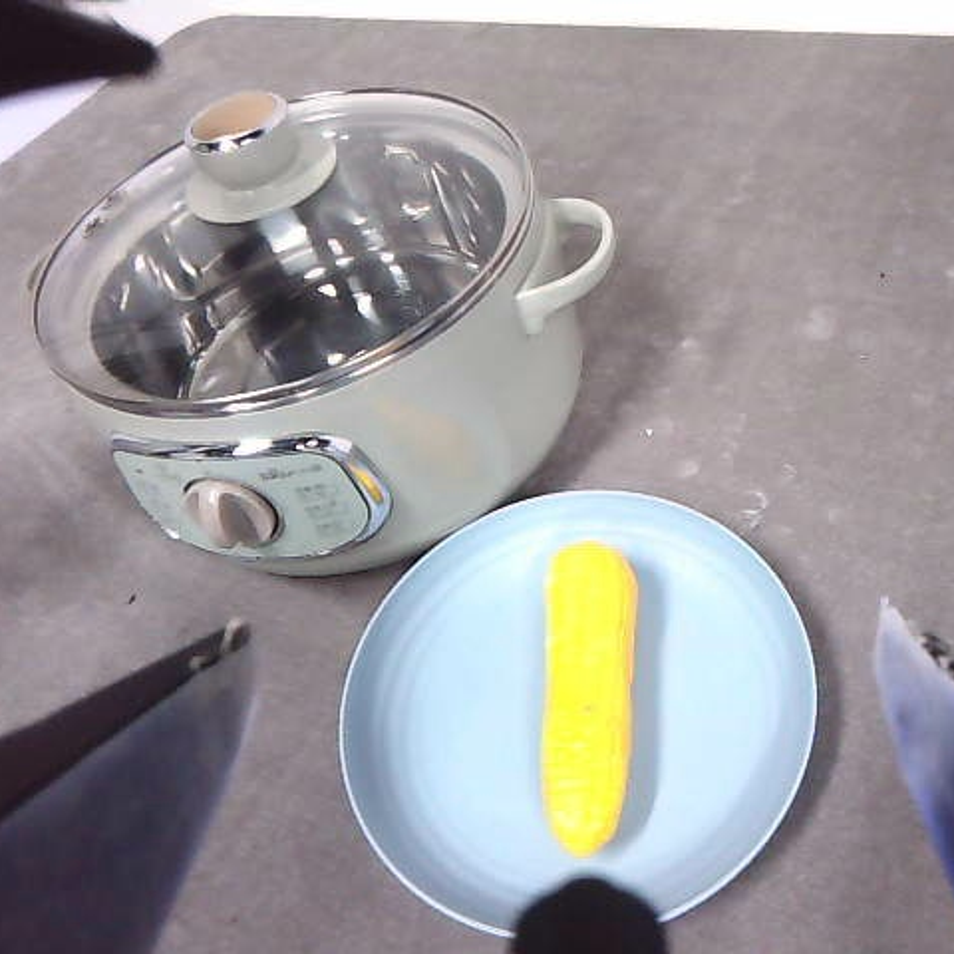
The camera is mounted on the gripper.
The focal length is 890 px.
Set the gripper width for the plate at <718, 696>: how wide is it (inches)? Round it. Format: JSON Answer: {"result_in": 8}
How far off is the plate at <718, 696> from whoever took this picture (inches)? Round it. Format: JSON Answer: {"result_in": 15}
